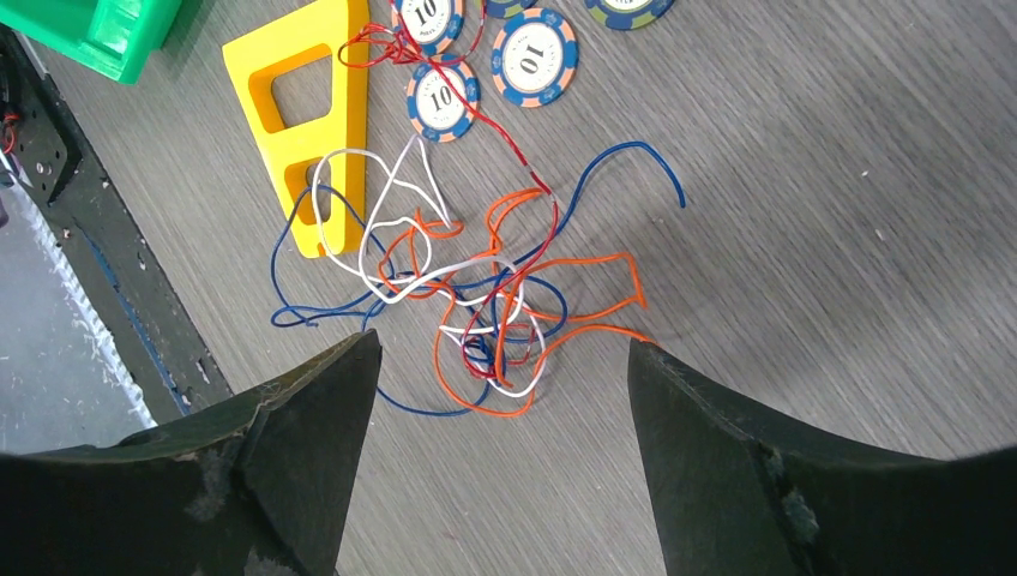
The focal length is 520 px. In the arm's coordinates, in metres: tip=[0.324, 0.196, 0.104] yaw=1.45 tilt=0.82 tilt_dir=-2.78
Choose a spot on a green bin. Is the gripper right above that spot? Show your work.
Green bin: pixel (103, 33)
Where the gripper would land: (596, 296)
Error right in the picture ≈ -0.282 m
Error up in the picture ≈ 0.134 m
Picture right, in the arm's axes = (cos(yaw), sin(yaw)) = (cos(1.45), sin(1.45)) = (0.121, 0.993)
Picture up, in the arm's axes = (-sin(yaw), cos(yaw)) = (-0.993, 0.121)
Move = error right × picture right + error up × picture up = -0.282 × (0.121, 0.993) + 0.134 × (-0.993, 0.121) = (-0.167, -0.264) m
Goal = tip + move = (0.324, 0.196) + (-0.167, -0.264) = (0.157, -0.068) m
Distance to move = √((-0.167)² + (-0.264)²) = 0.312 m
Lined up (within 0.02 m)? 0.312 ≥ 0.02, so no
